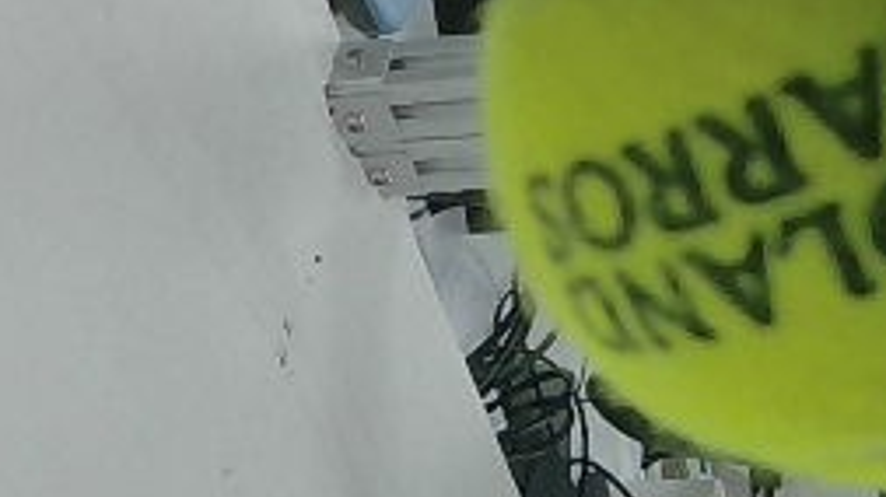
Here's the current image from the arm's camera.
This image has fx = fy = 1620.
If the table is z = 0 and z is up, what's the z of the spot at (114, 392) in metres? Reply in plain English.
It's 0.000 m up.
